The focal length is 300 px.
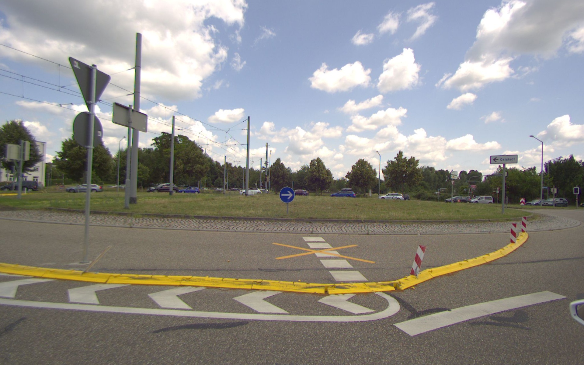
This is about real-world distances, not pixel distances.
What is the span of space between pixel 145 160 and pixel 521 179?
84.8m

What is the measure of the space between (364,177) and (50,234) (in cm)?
6689

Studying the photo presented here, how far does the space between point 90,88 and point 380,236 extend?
7.04 meters

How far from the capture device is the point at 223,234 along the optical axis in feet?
25.0

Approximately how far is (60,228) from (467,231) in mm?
11536

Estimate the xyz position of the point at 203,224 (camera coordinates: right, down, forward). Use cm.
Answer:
(-263, 110, 865)

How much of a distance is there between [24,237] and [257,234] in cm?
513

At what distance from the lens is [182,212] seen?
10.5 metres

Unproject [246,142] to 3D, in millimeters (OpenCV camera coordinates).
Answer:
(-5203, -4452, 32940)

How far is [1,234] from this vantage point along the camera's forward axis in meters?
6.81

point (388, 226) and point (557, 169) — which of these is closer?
point (388, 226)

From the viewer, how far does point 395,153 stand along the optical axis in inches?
2591

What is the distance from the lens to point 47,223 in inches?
334

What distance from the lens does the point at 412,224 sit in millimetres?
9835

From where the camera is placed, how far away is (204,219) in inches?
372

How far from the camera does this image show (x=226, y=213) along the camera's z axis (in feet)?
34.0

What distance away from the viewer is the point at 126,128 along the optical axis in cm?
1191

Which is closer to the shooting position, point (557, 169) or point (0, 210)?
point (0, 210)

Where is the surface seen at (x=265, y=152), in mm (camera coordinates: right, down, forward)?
(-4976, -5307, 50854)

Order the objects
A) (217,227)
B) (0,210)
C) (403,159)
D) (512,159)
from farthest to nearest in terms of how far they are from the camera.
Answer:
(403,159), (512,159), (0,210), (217,227)

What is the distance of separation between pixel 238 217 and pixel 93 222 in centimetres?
419

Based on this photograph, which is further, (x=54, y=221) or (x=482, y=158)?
(x=482, y=158)

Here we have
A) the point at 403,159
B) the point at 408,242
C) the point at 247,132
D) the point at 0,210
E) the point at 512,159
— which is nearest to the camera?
the point at 408,242
